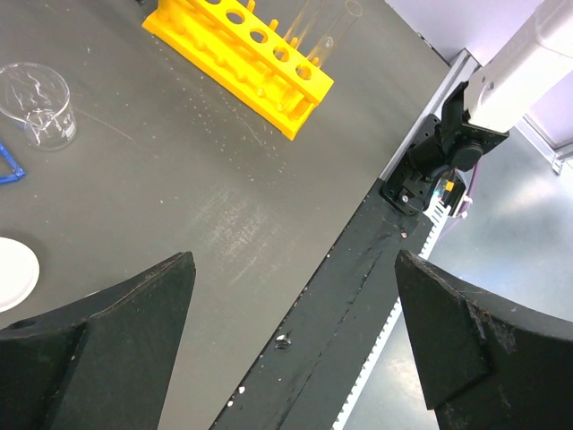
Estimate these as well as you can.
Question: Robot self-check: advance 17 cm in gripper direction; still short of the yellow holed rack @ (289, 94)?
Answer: yes

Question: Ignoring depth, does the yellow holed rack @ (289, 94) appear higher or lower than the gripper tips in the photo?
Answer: higher

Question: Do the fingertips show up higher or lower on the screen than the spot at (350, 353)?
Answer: higher

